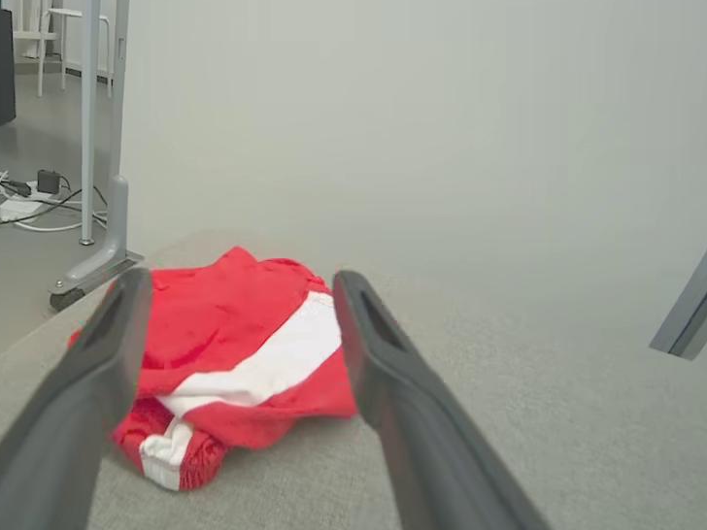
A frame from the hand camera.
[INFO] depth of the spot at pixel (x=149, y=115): 867 mm.
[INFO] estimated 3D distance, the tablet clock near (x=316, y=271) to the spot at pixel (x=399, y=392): No tablet clock in view.
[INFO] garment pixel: (x=237, y=354)
